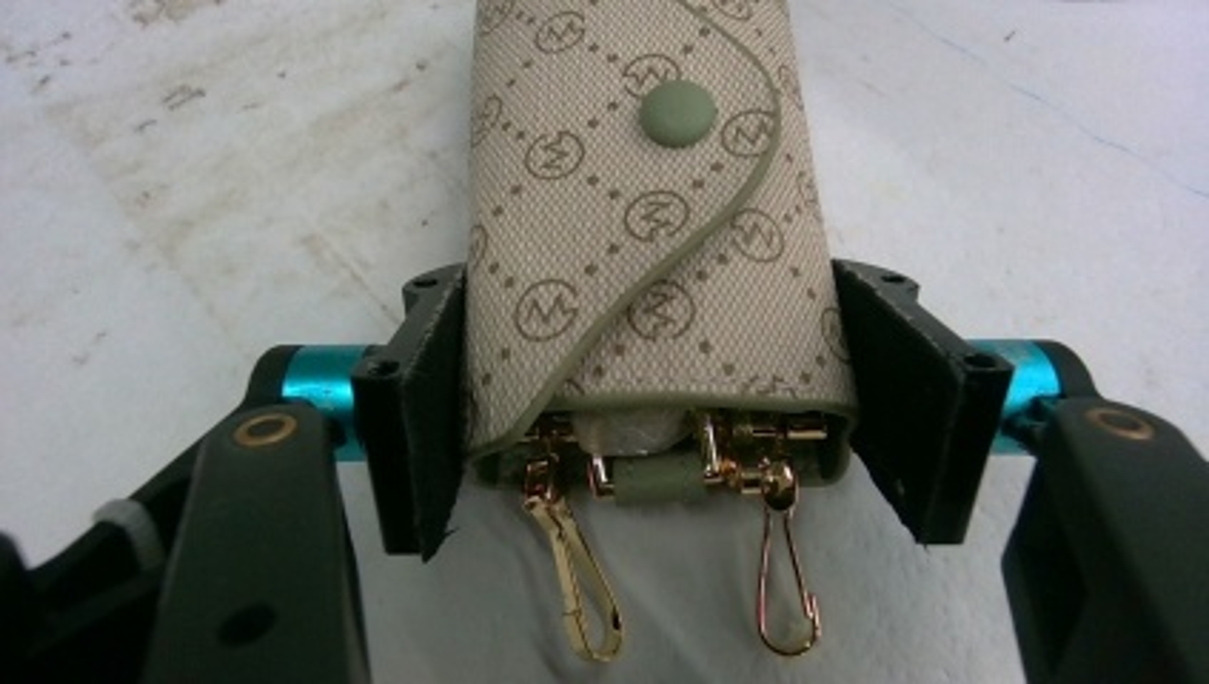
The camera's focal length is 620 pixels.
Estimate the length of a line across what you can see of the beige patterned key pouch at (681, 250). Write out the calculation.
Physical size ≈ 4.8 cm
Edges: (471, 250), (825, 250)
Size in the image = 825 − 471 = 354 px
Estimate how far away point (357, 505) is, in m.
0.09
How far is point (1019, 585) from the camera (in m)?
0.07
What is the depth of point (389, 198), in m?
0.12
